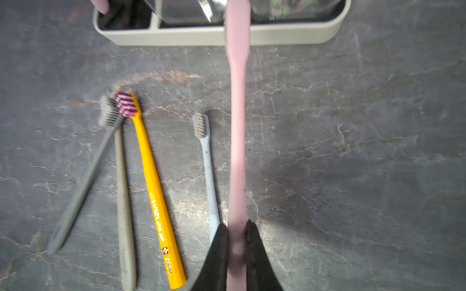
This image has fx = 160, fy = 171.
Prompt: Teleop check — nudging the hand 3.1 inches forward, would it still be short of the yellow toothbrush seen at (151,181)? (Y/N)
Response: N

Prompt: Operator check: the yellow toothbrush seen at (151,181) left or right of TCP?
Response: left

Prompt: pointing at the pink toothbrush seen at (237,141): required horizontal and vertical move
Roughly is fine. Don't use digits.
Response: zero inches to the right; two inches up

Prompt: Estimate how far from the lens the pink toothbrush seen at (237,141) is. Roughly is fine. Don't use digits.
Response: three inches

